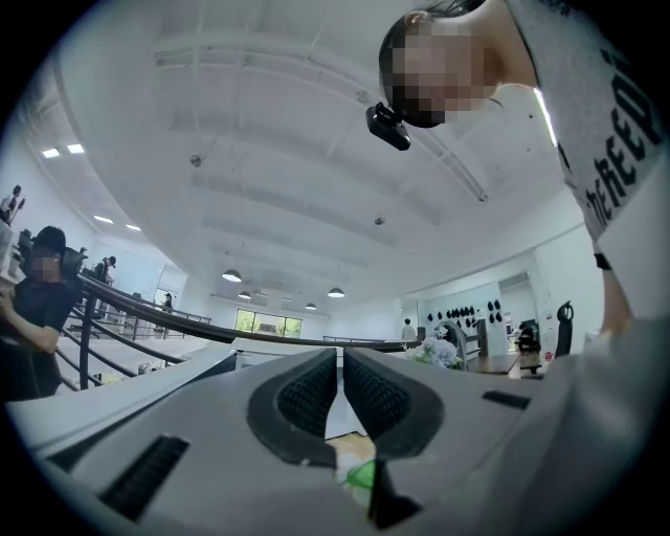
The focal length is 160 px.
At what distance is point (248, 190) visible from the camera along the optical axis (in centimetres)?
291.0

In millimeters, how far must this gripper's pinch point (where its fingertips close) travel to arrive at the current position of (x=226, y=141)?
3370

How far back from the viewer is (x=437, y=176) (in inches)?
92.36

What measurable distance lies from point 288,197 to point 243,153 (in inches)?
49.19

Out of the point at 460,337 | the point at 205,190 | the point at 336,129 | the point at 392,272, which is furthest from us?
the point at 392,272

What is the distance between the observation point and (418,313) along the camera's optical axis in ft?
17.120

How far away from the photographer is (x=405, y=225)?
367.6cm

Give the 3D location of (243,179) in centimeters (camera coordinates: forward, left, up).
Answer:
(266.1, 189.0, 180.4)

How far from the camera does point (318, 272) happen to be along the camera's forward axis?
5.691 metres

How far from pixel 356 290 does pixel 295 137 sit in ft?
16.076

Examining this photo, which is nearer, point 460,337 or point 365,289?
point 460,337

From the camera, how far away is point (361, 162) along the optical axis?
2.379 m

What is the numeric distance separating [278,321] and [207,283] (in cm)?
324.4

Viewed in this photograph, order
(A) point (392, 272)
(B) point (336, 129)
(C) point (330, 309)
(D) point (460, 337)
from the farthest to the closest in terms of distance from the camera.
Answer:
(C) point (330, 309) > (A) point (392, 272) > (B) point (336, 129) > (D) point (460, 337)

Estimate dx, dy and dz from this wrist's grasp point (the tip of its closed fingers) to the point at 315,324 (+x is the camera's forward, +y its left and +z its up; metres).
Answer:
(6.209, 0.899, -2.256)

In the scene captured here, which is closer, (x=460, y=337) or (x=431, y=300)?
(x=460, y=337)

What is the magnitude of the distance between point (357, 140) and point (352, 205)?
139.3cm

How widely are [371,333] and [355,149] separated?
510.9 cm

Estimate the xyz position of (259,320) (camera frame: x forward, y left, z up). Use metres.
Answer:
(5.731, 3.099, -2.082)

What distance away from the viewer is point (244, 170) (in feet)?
8.122

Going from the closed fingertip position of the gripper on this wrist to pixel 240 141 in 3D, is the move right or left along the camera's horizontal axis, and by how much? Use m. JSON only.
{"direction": "left", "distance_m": 1.600}

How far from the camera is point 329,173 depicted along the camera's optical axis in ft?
8.526

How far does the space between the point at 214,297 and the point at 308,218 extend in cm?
524.9

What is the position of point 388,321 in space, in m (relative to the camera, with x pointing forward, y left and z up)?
(4.741, -1.649, -1.699)

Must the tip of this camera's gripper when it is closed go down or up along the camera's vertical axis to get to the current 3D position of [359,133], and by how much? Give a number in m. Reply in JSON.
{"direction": "up", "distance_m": 2.060}

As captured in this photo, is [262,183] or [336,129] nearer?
[336,129]

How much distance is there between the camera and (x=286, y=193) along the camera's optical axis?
3.052m
